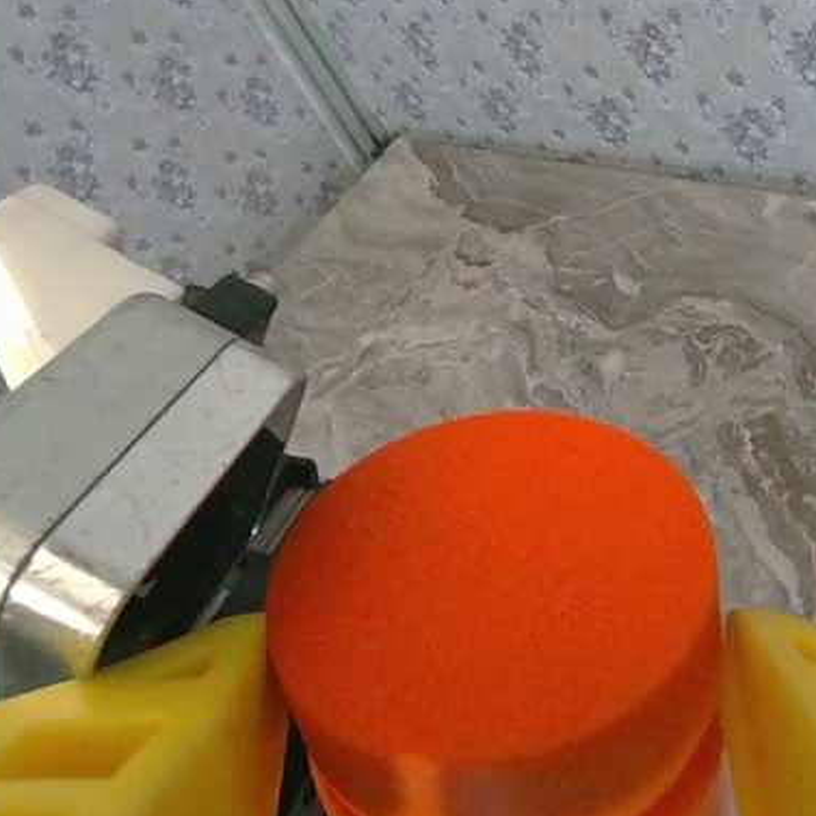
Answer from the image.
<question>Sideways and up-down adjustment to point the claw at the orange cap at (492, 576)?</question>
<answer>left by 1 millimetre and up by 15 millimetres</answer>
